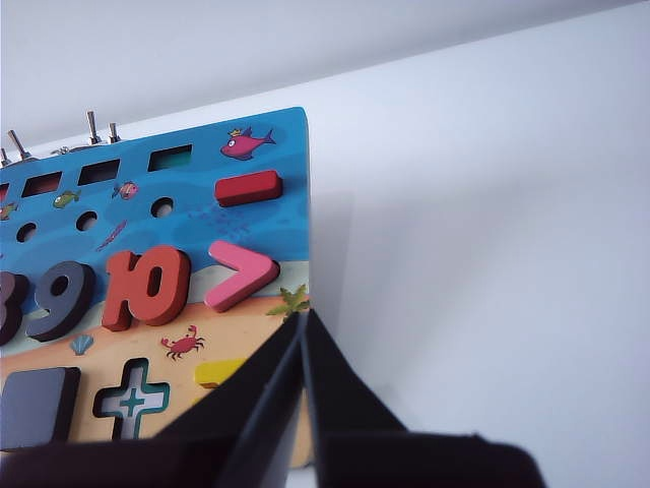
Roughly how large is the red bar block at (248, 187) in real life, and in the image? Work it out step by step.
Real size ≈ 3.4 cm
Edge pixels: (214, 194), (281, 182)
Size in the image = √((281 − 214)² + (194 − 182)²) = 68 px
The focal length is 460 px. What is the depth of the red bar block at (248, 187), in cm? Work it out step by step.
Distance from the camera = focal length × real size / size in the image = 460 × 3.4 / 68 = 23.0 cm
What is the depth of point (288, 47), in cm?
51.6
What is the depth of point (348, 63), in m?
0.529
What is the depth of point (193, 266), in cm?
21.8
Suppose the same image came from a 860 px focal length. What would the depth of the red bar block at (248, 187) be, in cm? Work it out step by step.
Distance from the camera = focal length × real size / size in the image = 860 × 3.4 / 68 = 43.0 cm
